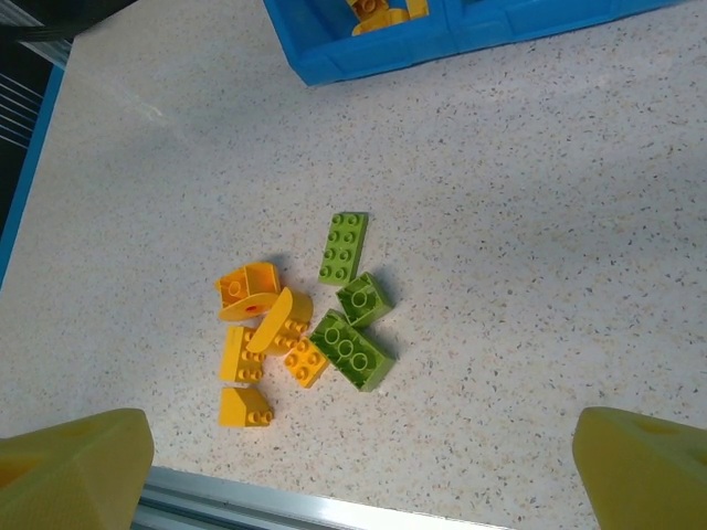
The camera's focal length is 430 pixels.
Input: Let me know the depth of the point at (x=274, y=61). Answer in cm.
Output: The depth is 50.4 cm.
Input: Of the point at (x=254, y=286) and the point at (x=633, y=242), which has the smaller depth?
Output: The point at (x=633, y=242) is closest.
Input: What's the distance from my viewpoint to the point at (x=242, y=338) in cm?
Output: Maybe 36.9 cm.
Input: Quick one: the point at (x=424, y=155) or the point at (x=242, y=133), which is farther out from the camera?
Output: The point at (x=242, y=133) is further away.
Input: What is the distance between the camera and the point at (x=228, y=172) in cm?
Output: It's 48.8 cm away.
